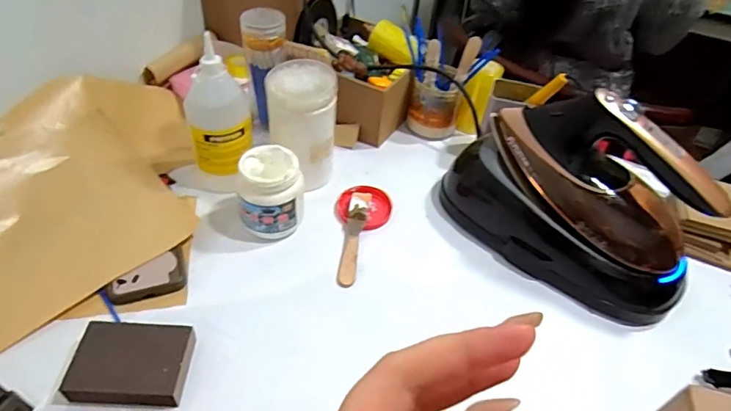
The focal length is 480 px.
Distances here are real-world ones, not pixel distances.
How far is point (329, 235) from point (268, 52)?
0.815ft

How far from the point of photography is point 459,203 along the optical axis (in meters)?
0.623

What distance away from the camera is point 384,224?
2.005 feet

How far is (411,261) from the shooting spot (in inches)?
22.40

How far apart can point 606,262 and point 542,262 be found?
69 mm

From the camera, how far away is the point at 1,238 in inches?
19.51

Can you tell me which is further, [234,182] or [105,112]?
[105,112]

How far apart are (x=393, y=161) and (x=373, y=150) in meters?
0.035

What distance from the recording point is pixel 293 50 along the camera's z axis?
2.194 ft

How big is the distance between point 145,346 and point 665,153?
0.532 m

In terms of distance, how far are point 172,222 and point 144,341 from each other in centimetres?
18.8

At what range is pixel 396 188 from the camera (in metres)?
0.668

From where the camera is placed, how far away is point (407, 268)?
0.561 metres

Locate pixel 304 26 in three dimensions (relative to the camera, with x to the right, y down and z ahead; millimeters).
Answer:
(-90, -265, 707)

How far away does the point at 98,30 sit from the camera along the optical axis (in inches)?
27.20

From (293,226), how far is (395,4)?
1181mm

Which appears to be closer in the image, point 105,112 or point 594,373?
point 594,373

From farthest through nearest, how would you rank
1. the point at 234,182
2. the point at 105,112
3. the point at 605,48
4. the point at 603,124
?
the point at 605,48 > the point at 105,112 > the point at 234,182 > the point at 603,124

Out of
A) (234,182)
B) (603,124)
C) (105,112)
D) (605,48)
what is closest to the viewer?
(603,124)

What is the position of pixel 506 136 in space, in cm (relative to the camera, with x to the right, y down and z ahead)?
(16.8, -8.3, 57.0)

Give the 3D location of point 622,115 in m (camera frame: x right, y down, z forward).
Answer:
(0.259, -0.090, 0.479)

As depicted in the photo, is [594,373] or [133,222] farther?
[133,222]

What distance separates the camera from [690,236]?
2.009ft
